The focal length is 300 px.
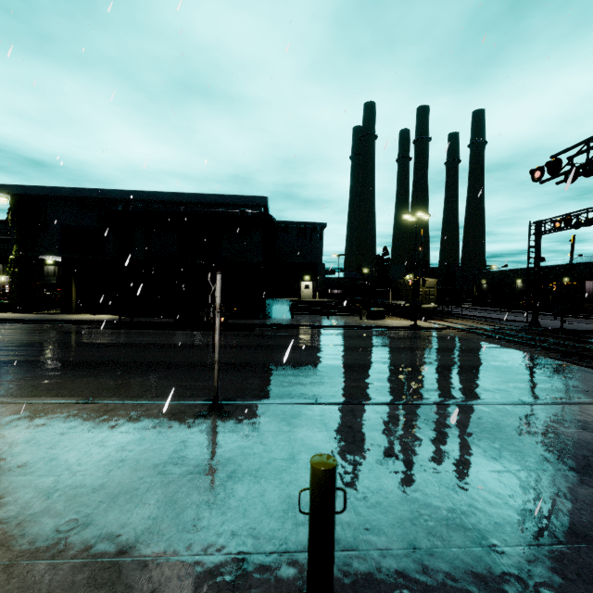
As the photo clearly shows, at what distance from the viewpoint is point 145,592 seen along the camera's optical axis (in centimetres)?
246

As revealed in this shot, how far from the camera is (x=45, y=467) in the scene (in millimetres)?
4102

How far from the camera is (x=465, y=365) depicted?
11859mm

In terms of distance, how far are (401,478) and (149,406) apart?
508 cm

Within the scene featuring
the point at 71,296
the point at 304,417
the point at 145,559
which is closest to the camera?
the point at 145,559

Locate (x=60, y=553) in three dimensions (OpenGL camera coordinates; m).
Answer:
(-2.22, -2.42, -2.79)

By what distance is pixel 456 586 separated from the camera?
2584 mm

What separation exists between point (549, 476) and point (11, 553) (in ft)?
21.1

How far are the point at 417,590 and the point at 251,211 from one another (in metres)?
25.0

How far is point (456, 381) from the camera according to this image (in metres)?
9.65

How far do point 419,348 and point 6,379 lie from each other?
1613 cm

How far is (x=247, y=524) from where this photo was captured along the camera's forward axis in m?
3.19

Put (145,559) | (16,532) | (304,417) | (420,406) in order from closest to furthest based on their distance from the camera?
(145,559), (16,532), (304,417), (420,406)

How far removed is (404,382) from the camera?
9398mm

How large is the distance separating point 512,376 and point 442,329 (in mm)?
13189

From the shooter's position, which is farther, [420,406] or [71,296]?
[71,296]

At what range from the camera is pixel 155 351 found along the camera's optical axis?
1290 cm

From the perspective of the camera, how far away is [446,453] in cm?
474

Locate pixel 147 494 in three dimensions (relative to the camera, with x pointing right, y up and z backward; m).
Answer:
(-1.82, -2.42, -3.62)

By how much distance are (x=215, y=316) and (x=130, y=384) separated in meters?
4.07

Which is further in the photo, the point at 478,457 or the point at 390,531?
the point at 478,457

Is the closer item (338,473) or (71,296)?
(338,473)

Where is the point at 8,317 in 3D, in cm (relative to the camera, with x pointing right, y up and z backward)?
(-2145, -155, -2211)
